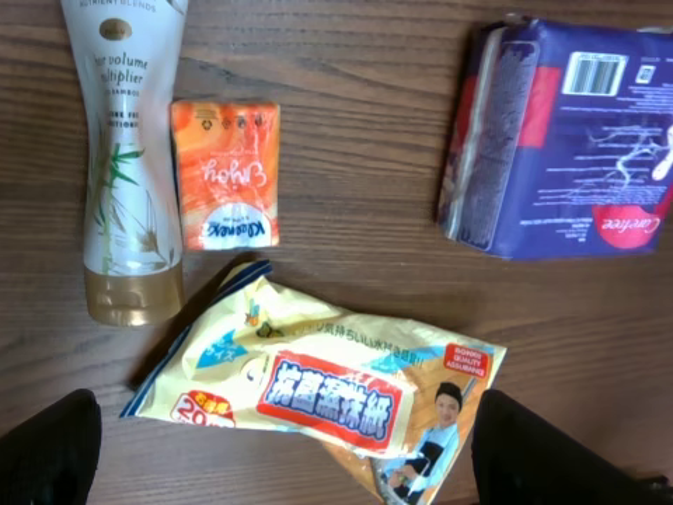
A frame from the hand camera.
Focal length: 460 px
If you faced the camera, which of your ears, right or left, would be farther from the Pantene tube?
left

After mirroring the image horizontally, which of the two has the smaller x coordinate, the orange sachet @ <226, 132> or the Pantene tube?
the orange sachet

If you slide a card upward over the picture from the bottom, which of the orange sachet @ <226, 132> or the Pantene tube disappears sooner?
the orange sachet

